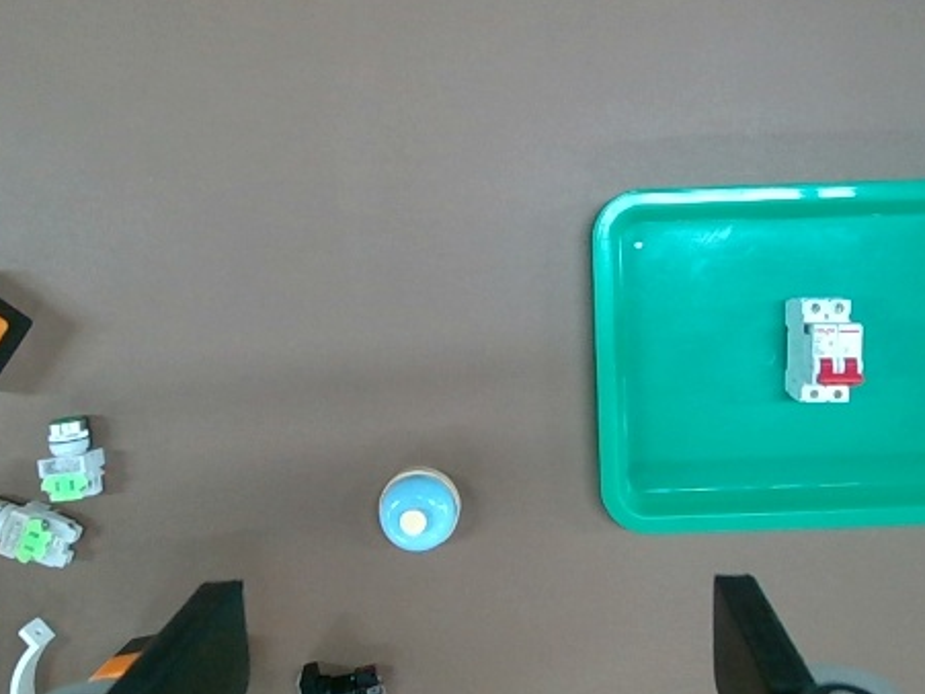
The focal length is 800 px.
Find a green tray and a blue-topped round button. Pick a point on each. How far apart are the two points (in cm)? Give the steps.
Green tray: pixel (706, 444), depth ≈ 63.6 cm
Blue-topped round button: pixel (419, 499), depth ≈ 60.8 cm
Difference in the image plane ≈ 22.9 cm
Depth difference = 63.6 - 60.8 = 2.8 cm
Total distance = √(difference in the image plane² + depth difference²) = √(22.9² + 2.8²) = 23.1 cm
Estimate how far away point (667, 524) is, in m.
0.611
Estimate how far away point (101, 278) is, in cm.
63.7
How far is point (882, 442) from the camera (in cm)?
63.3
